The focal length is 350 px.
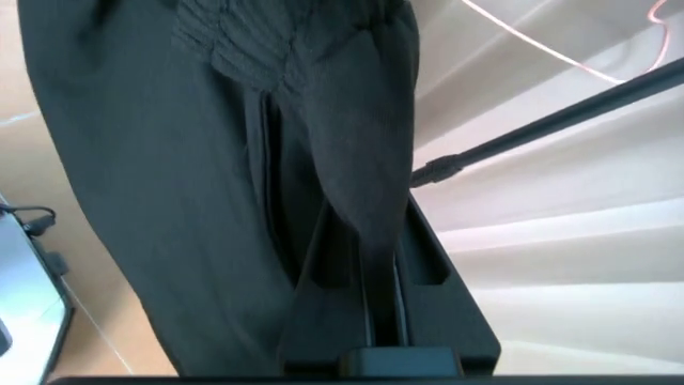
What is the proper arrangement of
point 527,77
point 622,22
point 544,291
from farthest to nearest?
point 544,291
point 527,77
point 622,22

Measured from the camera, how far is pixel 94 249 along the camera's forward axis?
2.983 ft

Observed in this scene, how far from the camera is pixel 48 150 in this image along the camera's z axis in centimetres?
91.3

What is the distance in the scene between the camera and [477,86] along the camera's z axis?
0.680 metres

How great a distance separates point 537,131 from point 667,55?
26.2 cm

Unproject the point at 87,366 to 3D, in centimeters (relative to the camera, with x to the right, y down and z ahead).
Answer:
(-61.7, 43.1, 83.6)

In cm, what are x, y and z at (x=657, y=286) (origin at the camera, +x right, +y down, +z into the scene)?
(56.9, 16.7, 59.3)

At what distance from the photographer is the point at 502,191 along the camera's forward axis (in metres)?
0.763

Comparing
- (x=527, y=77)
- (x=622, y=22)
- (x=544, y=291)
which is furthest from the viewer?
(x=544, y=291)

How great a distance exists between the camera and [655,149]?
503 mm

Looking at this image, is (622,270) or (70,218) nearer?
(622,270)

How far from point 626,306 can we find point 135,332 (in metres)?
1.147

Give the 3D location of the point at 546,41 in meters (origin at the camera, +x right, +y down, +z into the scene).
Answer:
(0.342, -0.246, 0.551)

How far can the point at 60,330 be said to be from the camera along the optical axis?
2.097 feet

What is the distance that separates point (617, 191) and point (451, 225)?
0.401 meters

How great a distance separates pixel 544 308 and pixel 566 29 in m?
0.633

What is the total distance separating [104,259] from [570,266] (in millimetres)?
1136

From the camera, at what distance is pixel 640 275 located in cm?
60.8

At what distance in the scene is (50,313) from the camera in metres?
0.638

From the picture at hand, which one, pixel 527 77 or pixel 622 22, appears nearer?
pixel 622 22

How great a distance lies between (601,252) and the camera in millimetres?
641
